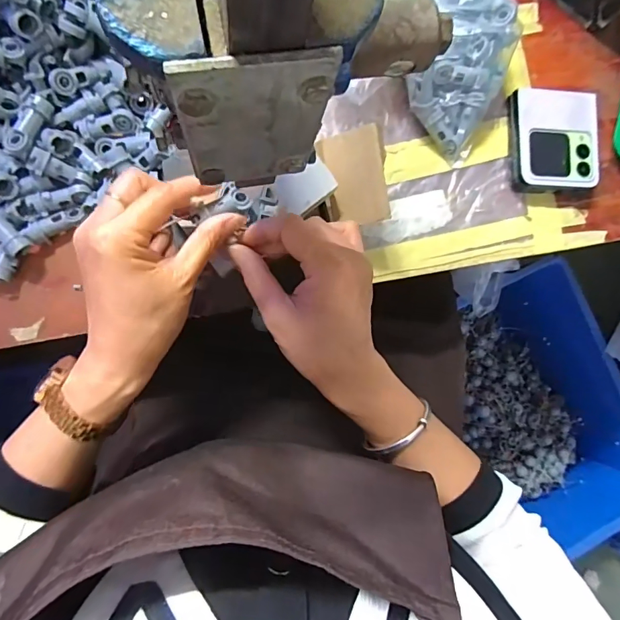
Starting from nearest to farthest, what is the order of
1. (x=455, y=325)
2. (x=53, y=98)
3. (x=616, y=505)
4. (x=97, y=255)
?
(x=97, y=255), (x=53, y=98), (x=455, y=325), (x=616, y=505)

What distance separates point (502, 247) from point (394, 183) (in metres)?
0.116

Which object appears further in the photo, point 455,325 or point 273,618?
point 455,325

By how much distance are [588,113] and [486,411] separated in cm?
71.0

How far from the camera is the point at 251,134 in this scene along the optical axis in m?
0.165

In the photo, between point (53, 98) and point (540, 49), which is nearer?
point (53, 98)

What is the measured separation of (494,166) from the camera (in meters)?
0.398

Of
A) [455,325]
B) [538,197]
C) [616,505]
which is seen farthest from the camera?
[616,505]

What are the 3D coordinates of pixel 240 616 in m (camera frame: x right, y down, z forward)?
(-0.032, 0.142, 0.198)

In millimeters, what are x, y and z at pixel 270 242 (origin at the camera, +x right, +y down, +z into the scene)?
(-26, -44, 278)

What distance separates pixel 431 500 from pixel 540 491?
916mm

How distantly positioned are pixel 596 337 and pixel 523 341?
23.1cm

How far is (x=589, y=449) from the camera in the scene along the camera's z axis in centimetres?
101.9

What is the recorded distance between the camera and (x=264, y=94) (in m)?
0.138

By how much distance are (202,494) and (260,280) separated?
12.8 centimetres

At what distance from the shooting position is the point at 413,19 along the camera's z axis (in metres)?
0.168

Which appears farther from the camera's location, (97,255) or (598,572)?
(598,572)

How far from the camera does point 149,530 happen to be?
177 mm

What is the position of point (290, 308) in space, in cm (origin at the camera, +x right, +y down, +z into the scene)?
(-1.2, -0.1, 26.0)

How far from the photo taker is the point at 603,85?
420 mm

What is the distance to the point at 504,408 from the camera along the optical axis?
961 millimetres

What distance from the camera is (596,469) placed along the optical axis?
100.3 centimetres

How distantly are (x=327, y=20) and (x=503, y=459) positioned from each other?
3.469 ft
